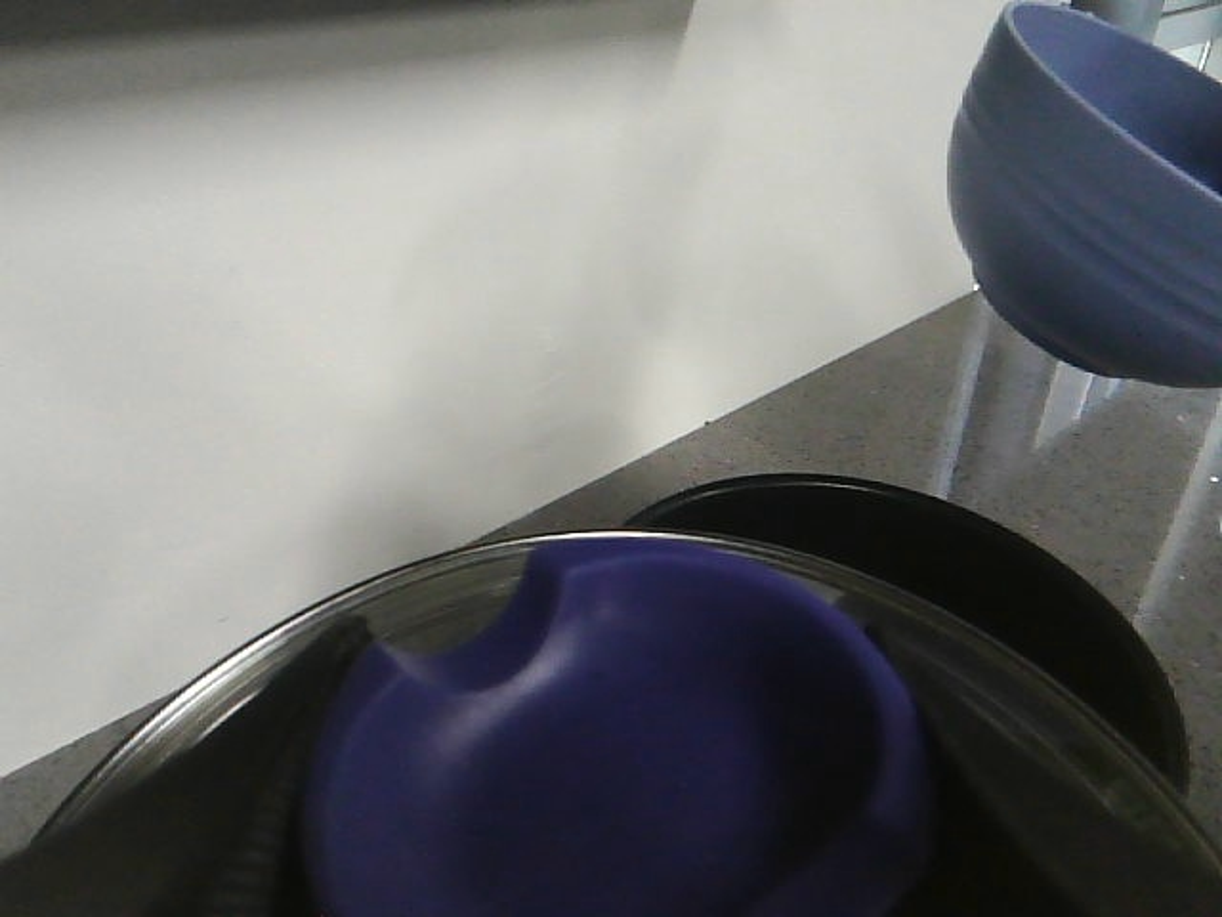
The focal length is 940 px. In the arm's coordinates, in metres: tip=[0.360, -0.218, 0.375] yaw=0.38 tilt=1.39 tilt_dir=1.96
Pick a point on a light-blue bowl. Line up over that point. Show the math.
Light-blue bowl: at (1083, 170)
Spot straight below the gripper: (609, 687)
Error right in the picture: about 0.128 m
Error up in the picture: about 0.173 m
Picture right, in the arm's axes = (cos(yaw), sin(yaw)) = (cos(0.38), sin(0.38)) = (0.929, 0.371)
Picture up, in the arm's axes = (-sin(yaw), cos(yaw)) = (-0.371, 0.929)
Move = error right * picture right + error up * picture up = 0.128 * (0.929, 0.371) + 0.173 * (-0.371, 0.929) = (0.055, 0.208) m
New position = tip + move = (0.360, -0.218) + (0.055, 0.208) = (0.415, -0.010) m
Distance to move = sqrt(0.055^2 + 0.208^2) = 0.215 m
Already lined up (within 0.02 m)? 0.215 >= 0.02, so no
